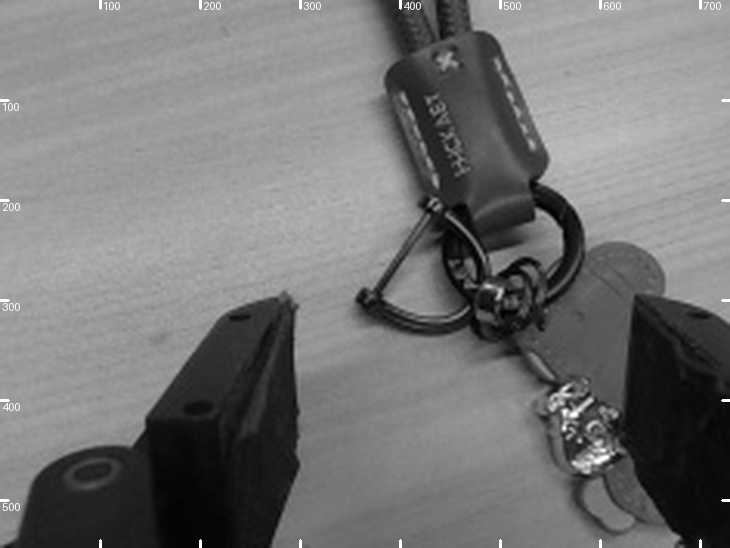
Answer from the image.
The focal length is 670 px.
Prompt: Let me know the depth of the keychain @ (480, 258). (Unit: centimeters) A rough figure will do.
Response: Around 13 cm.

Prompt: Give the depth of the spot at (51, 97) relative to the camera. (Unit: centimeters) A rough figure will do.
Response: Around 14 cm.

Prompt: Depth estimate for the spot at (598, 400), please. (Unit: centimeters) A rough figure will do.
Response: Around 13 cm.

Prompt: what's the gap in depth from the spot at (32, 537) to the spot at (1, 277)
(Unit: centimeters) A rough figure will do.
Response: Around 7 cm.

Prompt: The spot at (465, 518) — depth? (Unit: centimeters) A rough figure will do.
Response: Around 13 cm.

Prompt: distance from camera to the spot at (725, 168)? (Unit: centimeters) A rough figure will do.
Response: Around 15 cm.

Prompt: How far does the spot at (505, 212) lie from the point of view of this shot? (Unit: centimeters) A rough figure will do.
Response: Around 13 cm.

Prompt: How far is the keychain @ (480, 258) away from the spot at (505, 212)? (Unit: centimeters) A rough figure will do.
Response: Around 1 cm.

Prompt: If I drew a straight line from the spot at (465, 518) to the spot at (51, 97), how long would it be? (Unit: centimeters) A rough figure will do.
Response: Around 12 cm.

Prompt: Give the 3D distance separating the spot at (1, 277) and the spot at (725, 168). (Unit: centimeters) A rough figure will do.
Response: Around 15 cm.

